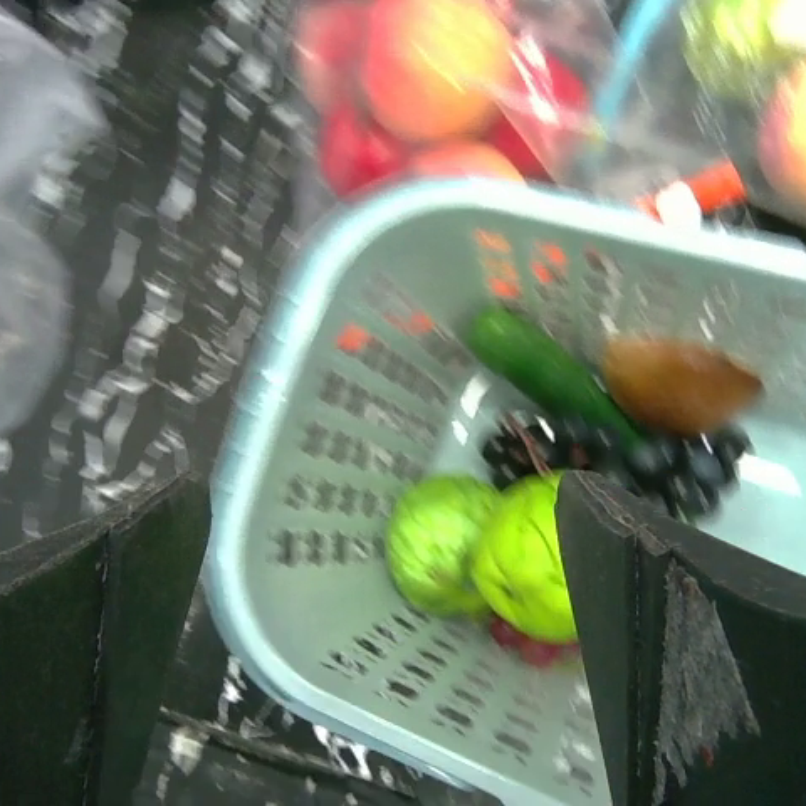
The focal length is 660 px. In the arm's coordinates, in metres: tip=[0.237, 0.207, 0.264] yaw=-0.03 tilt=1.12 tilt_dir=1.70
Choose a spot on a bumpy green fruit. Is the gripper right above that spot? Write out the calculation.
Bumpy green fruit: pixel (439, 519)
Spot straight below the gripper: (497, 514)
Error right in the image ~ -0.033 m
Error up in the image ~ 0.000 m
Image right, in the arm's axes = (cos(yaw), sin(yaw)) = (cos(-0.03), sin(-0.03)) = (1.000, -0.030)
Image up, in the arm's axes = (-sin(yaw), cos(yaw)) = (0.030, 1.000)
Move = error right * image right + error up * image up = -0.033 * (1.000, -0.030) + 0.000 * (0.030, 1.000) = (-0.033, 0.001) m
New position = tip + move = (0.237, 0.207) + (-0.033, 0.001) = (0.204, 0.208) m
Length of the move = sqrt((-0.033)**2 + 0.001**2) = 0.033 m
Lined up (within 0.02 m)? 0.033 >= 0.02, so no
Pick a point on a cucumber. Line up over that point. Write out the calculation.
Cucumber: pixel (506, 340)
Spot straight below the gripper: (497, 514)
Error right in the image ~ 0.005 m
Error up in the image ~ 0.082 m
Image right, in the arm's axes = (cos(yaw), sin(yaw)) = (cos(-0.03), sin(-0.03)) = (1.000, -0.030)
Image up, in the arm's axes = (-sin(yaw), cos(yaw)) = (0.030, 1.000)
Move = error right * image right + error up * image up = 0.005 * (1.000, -0.030) + 0.082 * (0.030, 1.000) = (0.007, 0.082) m
New position = tip + move = (0.237, 0.207) + (0.007, 0.082) = (0.244, 0.289) m
Length of the move = sqrt(0.007**2 + 0.082**2) = 0.082 m
Lined up already (within 0.02 m)? 0.082 >= 0.02, so no
